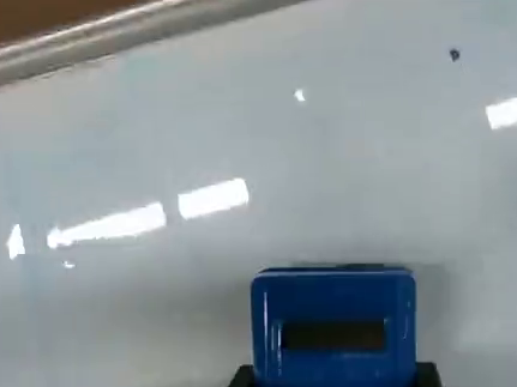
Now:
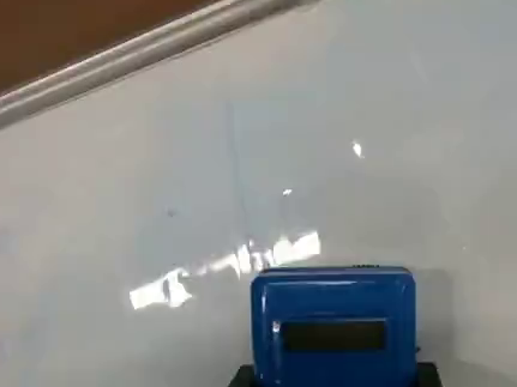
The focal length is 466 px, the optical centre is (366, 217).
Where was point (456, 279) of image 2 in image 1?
[215, 353]
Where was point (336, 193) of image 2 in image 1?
[111, 264]
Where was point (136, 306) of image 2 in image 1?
out of view
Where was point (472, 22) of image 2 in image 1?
[239, 109]
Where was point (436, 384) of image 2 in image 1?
on the gripper
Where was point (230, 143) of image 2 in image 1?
[10, 203]
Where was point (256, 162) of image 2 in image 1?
[35, 225]
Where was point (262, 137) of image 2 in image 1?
[41, 200]
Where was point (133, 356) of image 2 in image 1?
out of view
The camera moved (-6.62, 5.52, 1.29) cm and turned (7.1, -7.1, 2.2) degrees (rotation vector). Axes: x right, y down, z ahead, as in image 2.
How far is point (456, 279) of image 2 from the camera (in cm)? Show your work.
In image 1: (215, 353)
Lens distortion: small
Corrected for the turn = (215, 353) rotated by (-7.1, 7.1, -2.2) degrees = (278, 418)
Disparity in x = 278 - 456 = -178 px
Pixels from centre = 278 - 366 = -88 px
Depth = (focal length * move right - pixels from centre * move ahead) / disparity = (466 * (-6.62) - (-88) * 1.29) / (-178) = (-3084.92 - (-113.52)) / (-178) = -2971.4 / (-178) = 16.7 cm
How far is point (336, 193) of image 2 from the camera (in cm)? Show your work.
In image 1: (111, 264)
Lens distortion: small
Corrected for the turn = (111, 264) rotated by (-7.1, 7.1, -2.2) degrees = (180, 327)
Disparity in x = 180 - 336 = -156 px
Pixels from centre = 180 - 366 = -186 px
Depth = (focal length * move right - pixels from centre * move ahead) / disparity = (466 * (-6.62) - (-186) * 1.29) / (-156) = (-3084.92 - (-239.94)) / (-156) = -2844.98 / (-156) = 18.2 cm
